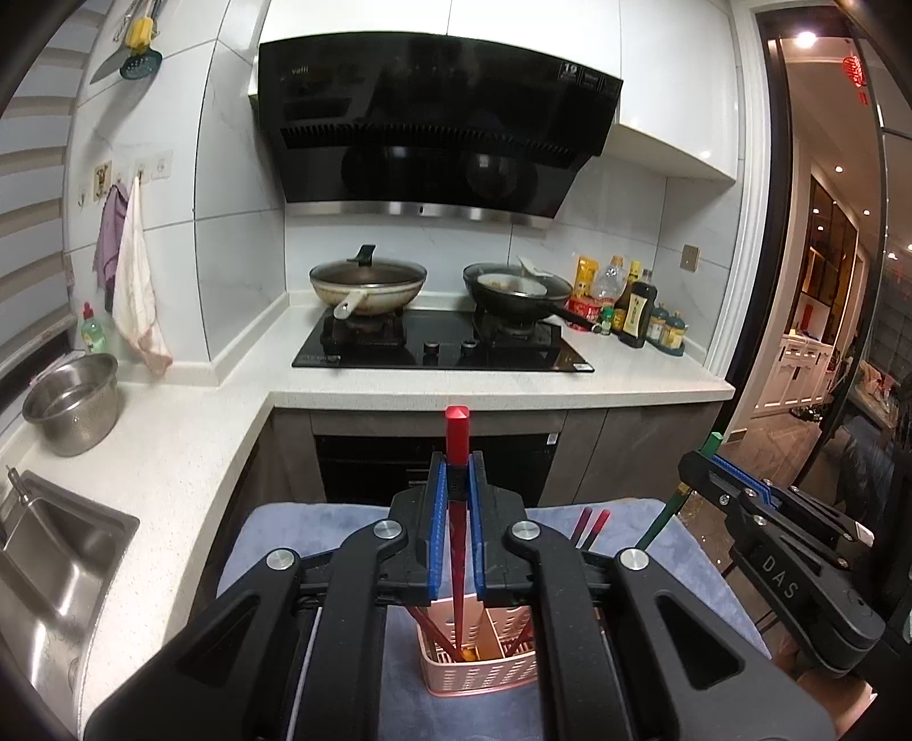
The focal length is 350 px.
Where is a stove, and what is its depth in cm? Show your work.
Pixel: (413, 338)
Edge pixels: (308, 336), (565, 341)
Apparent size = √((565 - 308)² + (341 - 336)²) = 257 px
Physical size ≈ 73.0 cm
Distance from the camera = focal length · physical size / apparent size = 350 · 73.0 / 257 = 99.4 cm
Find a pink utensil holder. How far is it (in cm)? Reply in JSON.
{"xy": [489, 631], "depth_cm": 25.4}
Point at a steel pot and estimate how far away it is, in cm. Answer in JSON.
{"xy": [362, 284], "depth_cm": 82.3}
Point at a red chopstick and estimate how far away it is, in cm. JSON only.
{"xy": [428, 626], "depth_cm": 22.3}
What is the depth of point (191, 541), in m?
0.32
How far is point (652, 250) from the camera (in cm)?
126.8
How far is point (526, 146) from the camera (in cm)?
81.5
